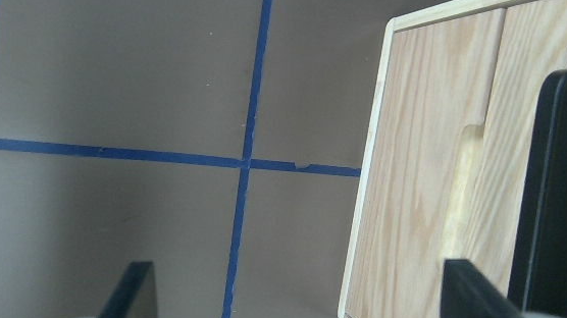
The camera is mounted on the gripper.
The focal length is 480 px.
What's the range from the camera to the handle at (556, 200) (inches)? 10.6
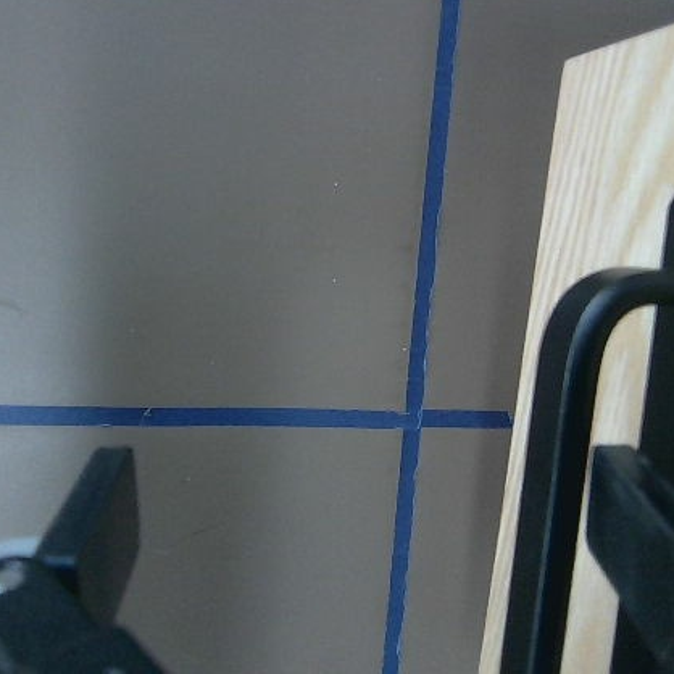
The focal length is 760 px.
What's the range from the camera to the handle at (568, 450) (inches)? 5.5
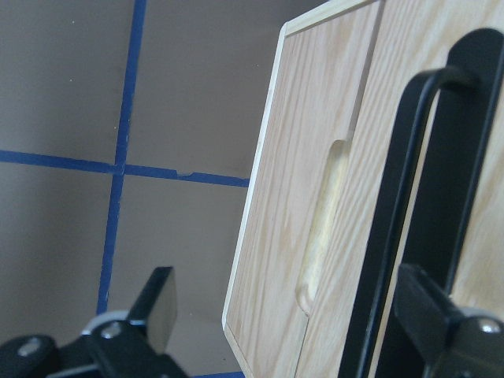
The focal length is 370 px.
What's the range from the camera to the long black bar handle at (393, 237) (inches)? 6.0
